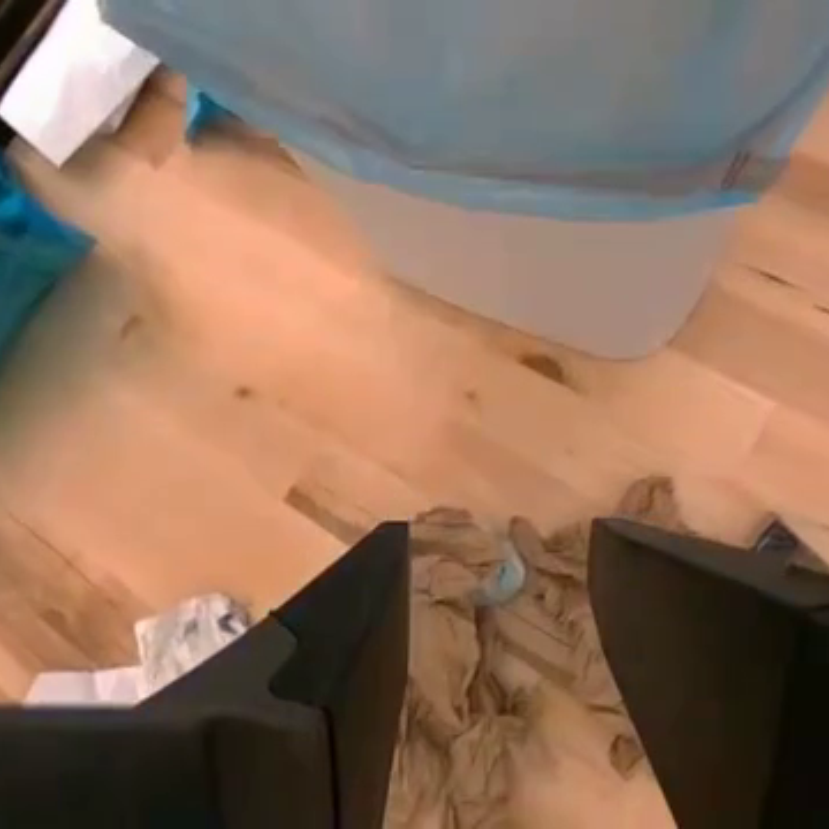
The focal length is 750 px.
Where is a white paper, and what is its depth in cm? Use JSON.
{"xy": [86, 70], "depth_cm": 49.2}
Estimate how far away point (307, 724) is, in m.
0.059
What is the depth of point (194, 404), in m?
0.445
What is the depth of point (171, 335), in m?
0.461
